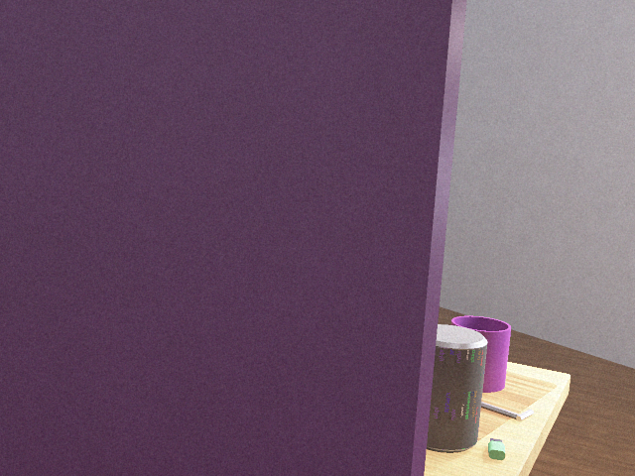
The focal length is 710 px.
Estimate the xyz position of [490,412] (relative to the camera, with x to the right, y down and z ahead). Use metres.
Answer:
(0.195, 0.196, 0.796)

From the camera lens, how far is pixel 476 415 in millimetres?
689

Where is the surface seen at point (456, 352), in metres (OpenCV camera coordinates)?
(0.131, 0.108, 0.665)

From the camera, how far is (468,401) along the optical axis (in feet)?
2.220

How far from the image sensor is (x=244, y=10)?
12.89 inches

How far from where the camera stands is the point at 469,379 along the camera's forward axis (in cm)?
67.3

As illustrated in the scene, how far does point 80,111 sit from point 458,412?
0.458 m

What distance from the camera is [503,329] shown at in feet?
2.930

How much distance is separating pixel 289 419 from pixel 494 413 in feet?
1.685

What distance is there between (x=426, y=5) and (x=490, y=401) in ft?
2.077

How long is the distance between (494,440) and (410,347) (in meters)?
0.446

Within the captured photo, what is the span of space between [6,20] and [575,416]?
267.7 centimetres

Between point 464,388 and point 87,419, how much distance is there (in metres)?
0.384

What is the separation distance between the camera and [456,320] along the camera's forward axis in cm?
90.2

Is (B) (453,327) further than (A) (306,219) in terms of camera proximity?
Yes

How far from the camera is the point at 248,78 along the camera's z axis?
13.00 inches

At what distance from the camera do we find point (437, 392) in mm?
674

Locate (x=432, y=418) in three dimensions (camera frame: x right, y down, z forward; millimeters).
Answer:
(110, 174, 679)

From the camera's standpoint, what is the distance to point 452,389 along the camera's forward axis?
2.199 ft
